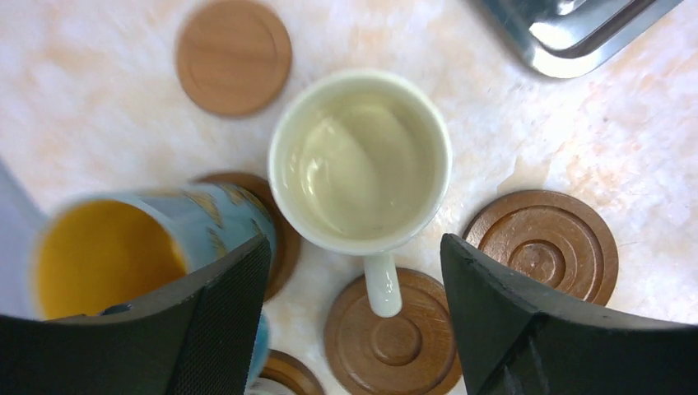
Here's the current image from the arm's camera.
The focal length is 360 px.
Question: Straight-line distance, gripper fingertips to the brown coaster seen at x=539, y=230? Round it.
Answer: Approximately 17 cm.

